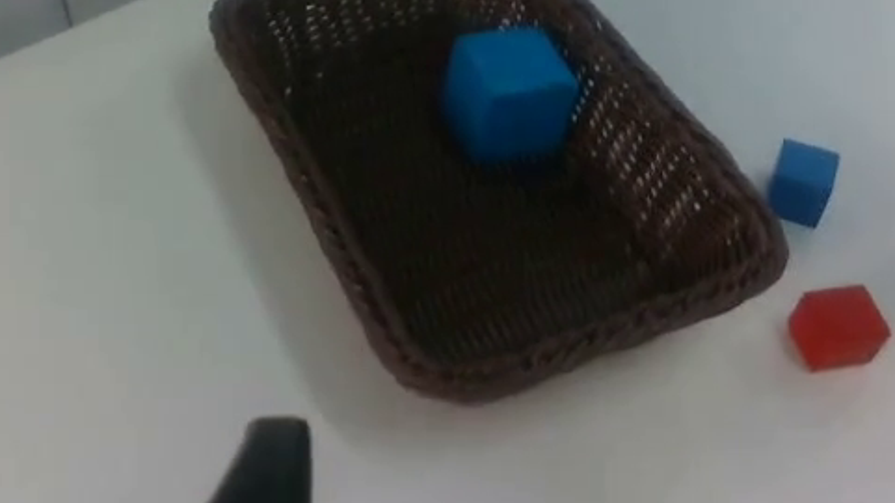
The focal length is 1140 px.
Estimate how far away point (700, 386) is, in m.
0.529
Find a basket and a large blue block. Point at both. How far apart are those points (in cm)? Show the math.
Basket: pixel (492, 163), depth ≈ 60.3 cm
Large blue block: pixel (508, 90), depth ≈ 56.8 cm
Difference across the image ≈ 3.6 cm
Depth difference = 60.3 - 56.8 = 3.5 cm
Straight-line distance = √(difference across the image² + depth difference²) = √(3.6² + 3.5²) = 5.0 cm
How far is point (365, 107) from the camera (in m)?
0.640
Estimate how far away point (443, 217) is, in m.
0.583
